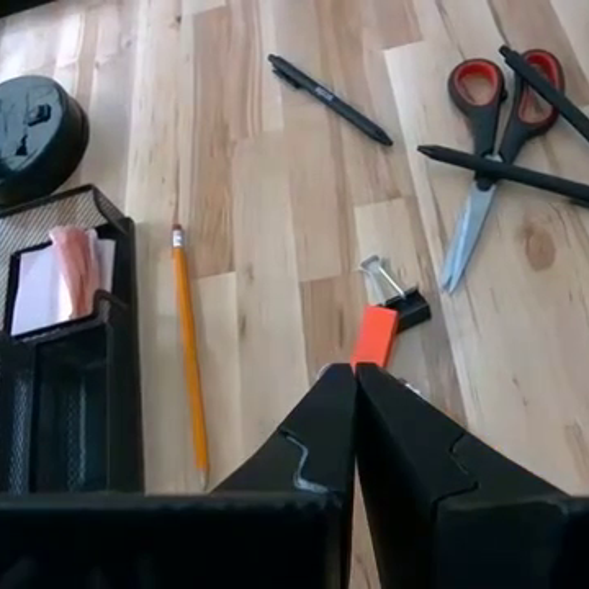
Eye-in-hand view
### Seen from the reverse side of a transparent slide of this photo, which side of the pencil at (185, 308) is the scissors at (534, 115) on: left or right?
Left

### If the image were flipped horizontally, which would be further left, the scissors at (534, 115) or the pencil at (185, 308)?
The scissors

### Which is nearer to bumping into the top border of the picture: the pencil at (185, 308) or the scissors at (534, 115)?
The scissors

